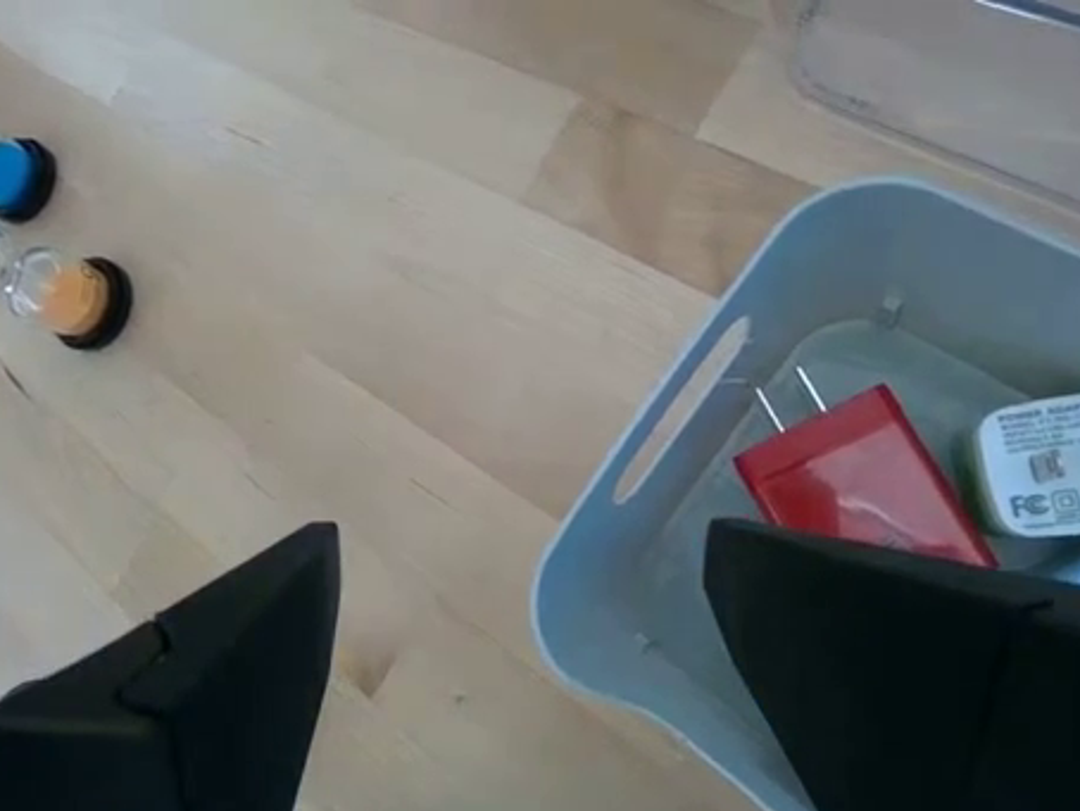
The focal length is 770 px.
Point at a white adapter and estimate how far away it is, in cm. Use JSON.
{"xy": [1064, 460], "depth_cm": 17.9}
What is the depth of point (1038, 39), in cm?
23.4
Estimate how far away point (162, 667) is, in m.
0.064
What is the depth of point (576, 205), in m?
0.286
